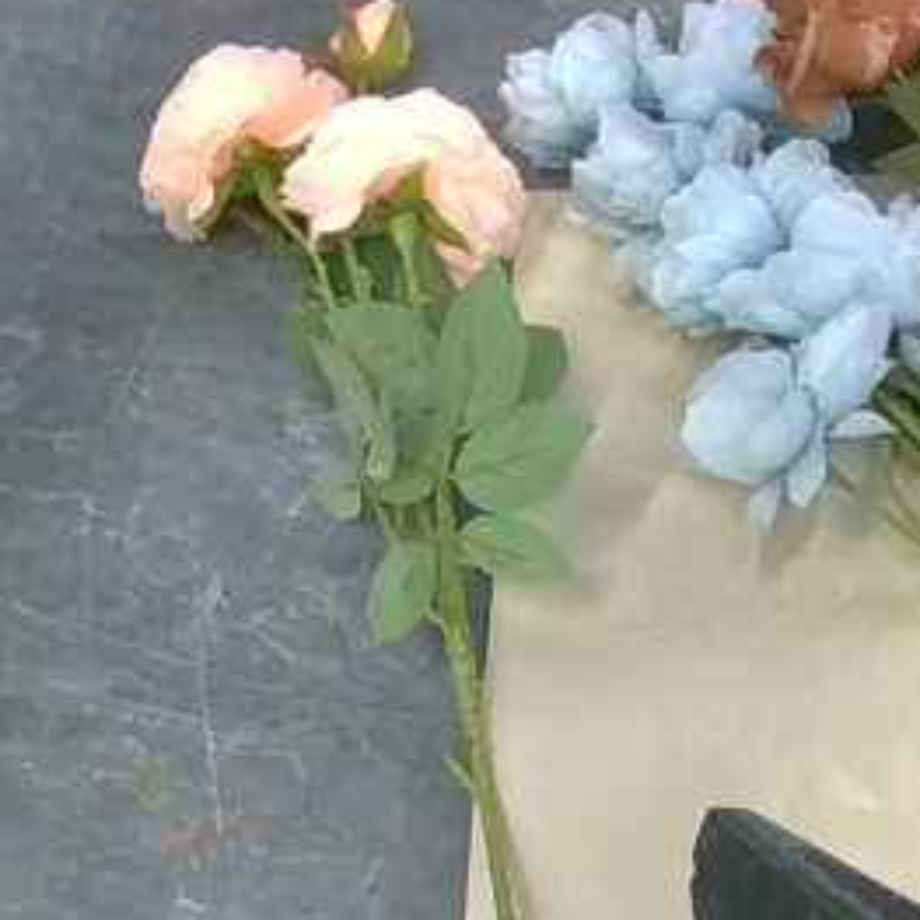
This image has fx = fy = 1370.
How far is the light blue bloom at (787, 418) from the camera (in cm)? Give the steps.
Physical span ~ 5.8 cm
Opposite edges: (700, 466), (888, 364)
Span in the image = sqrt((888 - 700)**2 + (466 - 364)**2) = 214 px
Depth = focal length * physical span / span in the image = 1370 * 5.8 / 214 = 37.1 cm
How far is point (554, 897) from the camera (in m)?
0.39
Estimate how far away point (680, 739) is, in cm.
40.0
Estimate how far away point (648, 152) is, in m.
0.42
